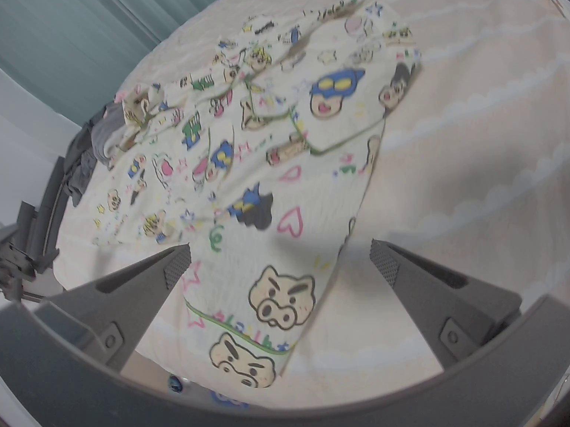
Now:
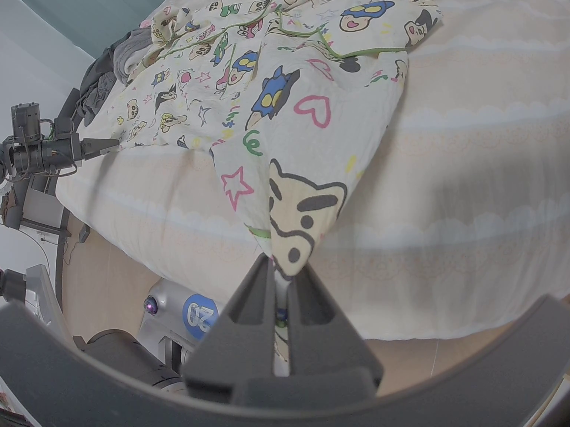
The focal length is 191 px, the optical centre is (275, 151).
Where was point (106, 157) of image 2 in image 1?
[97, 249]
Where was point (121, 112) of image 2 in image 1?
[102, 202]
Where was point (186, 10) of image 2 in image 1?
[157, 86]
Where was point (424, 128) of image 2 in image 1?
[430, 236]
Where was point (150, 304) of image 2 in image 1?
[173, 388]
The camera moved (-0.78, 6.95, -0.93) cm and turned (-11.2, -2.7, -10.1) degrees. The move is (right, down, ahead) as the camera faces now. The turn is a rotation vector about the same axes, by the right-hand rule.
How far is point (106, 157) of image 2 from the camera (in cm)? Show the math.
Match in image 1: (97, 249)
Lens distortion: too large to triangulate
Estimated depth ≈ 32.9 cm
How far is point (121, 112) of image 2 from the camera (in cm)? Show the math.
Match in image 1: (102, 202)
Lens distortion: too large to triangulate
Estimated depth ≈ 35.2 cm
